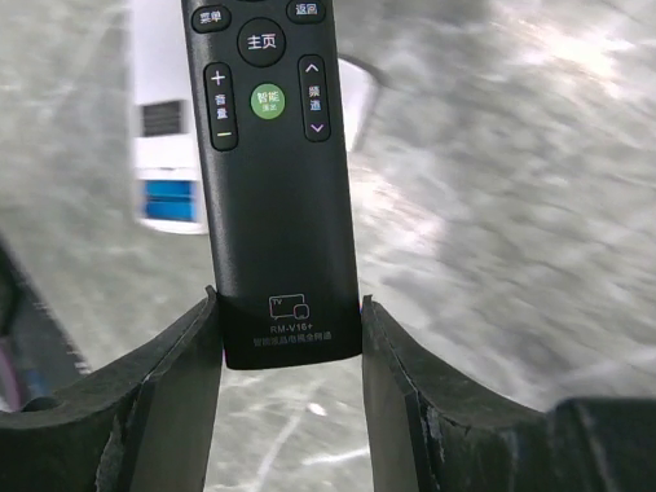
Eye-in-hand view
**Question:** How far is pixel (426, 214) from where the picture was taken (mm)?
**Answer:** Roughly 211mm from the viewpoint.

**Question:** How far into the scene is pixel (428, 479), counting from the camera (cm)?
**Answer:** Somewhere near 6.5cm.

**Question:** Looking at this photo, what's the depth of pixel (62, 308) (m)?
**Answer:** It's 0.369m away.

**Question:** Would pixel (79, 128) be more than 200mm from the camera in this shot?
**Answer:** Yes

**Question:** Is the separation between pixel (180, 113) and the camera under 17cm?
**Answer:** No

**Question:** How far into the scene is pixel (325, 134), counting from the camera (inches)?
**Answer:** Depth: 5.3in.

